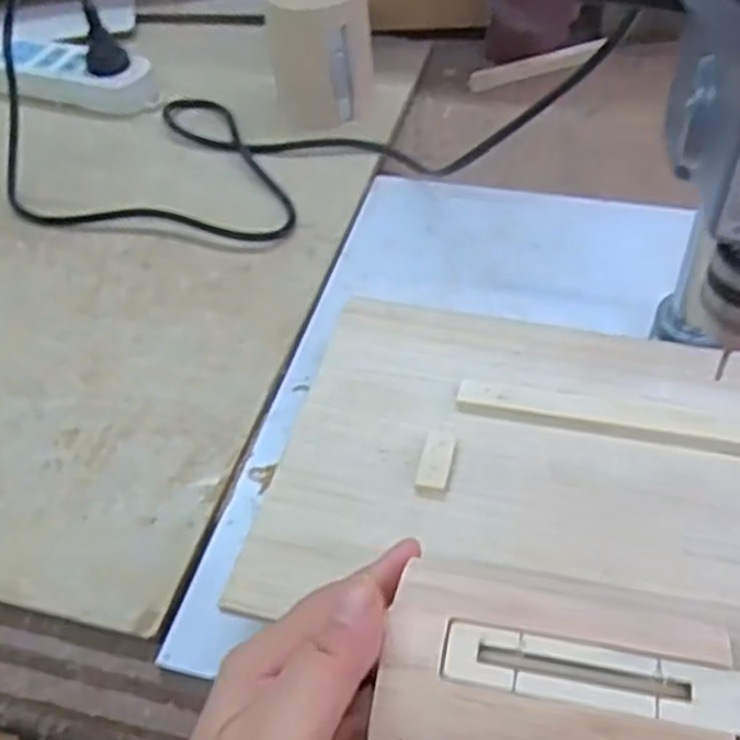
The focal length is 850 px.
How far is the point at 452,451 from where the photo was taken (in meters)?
0.44

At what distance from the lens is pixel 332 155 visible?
0.67m

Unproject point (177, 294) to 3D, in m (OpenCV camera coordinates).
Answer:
(-0.131, -0.051, 0.582)

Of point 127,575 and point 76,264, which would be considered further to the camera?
point 76,264

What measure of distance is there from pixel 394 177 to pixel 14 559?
0.38 m

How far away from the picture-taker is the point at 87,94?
2.345 feet

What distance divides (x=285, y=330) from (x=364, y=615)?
1.070 feet

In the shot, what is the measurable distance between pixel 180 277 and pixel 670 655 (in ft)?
1.43

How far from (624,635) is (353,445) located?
224 mm

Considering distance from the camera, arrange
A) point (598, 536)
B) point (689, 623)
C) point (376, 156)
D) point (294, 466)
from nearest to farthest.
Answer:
point (689, 623) < point (598, 536) < point (294, 466) < point (376, 156)

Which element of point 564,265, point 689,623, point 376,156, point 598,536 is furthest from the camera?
point 376,156

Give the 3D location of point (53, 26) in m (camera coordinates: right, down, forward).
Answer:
(-0.278, -0.301, 0.759)

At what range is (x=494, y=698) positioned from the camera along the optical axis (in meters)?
0.24

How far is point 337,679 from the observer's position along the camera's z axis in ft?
0.76

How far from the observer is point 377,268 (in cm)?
58.4

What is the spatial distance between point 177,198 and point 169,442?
0.751 feet

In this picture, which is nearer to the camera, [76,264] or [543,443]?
[543,443]

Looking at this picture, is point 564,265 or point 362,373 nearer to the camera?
point 362,373

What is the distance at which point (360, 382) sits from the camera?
1.558 feet

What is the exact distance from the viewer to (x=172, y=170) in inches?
25.92

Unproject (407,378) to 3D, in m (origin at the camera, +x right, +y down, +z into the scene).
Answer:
(0.021, 0.005, 0.472)

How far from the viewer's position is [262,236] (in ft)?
2.00

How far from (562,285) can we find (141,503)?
0.30 m
